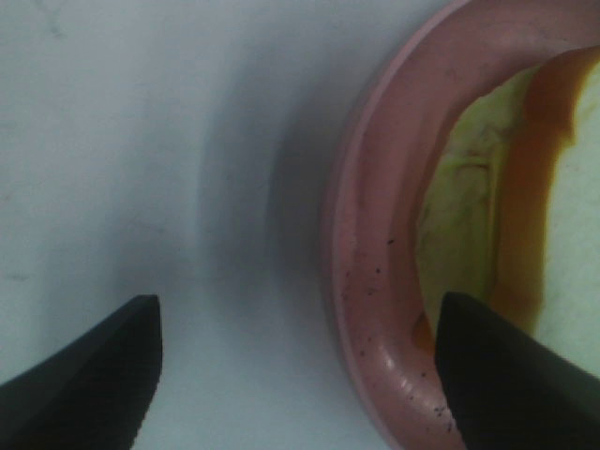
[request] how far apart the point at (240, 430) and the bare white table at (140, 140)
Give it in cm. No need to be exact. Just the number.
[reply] 11
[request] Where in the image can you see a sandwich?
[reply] (525, 168)
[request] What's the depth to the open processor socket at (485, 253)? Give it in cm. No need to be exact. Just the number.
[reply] not in the image
